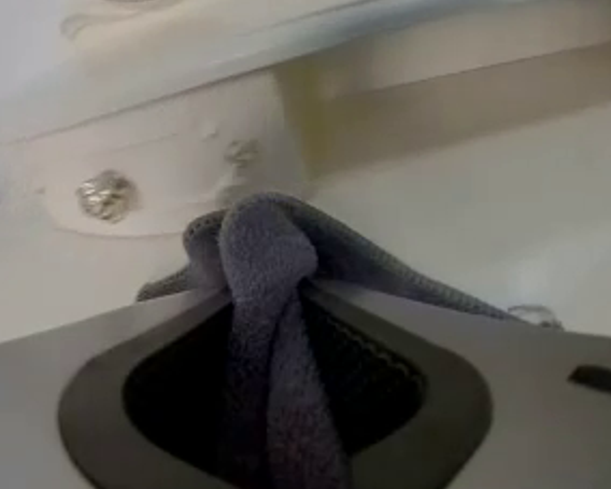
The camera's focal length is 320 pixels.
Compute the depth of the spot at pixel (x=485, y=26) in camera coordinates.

About 17.6cm.

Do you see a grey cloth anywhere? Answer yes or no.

Yes.

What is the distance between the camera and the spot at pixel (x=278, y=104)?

About 11.5cm.

